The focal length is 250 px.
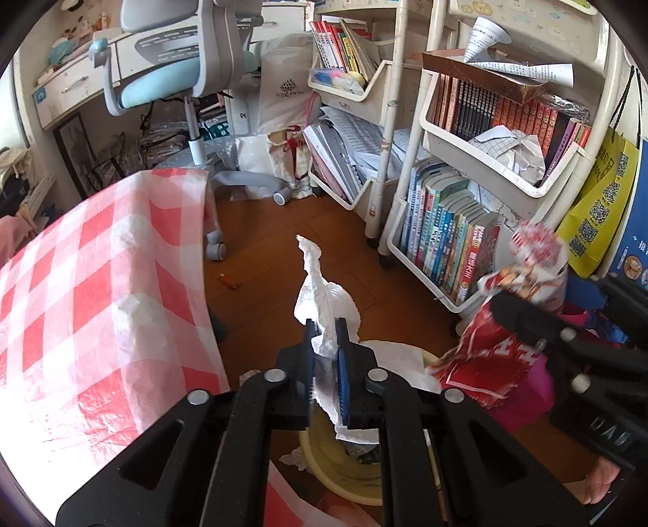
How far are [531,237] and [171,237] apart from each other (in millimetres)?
334

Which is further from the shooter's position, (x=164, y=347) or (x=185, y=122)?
(x=185, y=122)

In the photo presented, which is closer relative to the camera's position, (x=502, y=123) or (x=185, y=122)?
(x=502, y=123)

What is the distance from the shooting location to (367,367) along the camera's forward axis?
8.4cm

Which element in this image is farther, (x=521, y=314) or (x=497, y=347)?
(x=497, y=347)

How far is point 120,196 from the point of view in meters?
0.22

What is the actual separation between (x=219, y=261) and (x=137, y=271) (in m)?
0.57

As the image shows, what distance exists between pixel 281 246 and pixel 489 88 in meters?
0.67

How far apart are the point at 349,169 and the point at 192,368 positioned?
650 mm

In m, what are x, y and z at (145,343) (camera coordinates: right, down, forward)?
(-0.115, 0.052, 0.127)

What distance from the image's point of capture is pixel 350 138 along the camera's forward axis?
2.053 feet

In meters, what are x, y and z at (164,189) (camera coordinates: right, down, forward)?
(-0.211, -0.099, 0.274)

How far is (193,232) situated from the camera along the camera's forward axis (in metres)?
0.28

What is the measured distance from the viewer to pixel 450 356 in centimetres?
13.4

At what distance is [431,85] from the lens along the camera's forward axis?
0.32 metres

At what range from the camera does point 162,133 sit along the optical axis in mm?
970

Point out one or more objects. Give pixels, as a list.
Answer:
- checked counter (81, 284)
- white crumpled tissue (324, 296)

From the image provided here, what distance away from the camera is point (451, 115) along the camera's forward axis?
0.37 metres
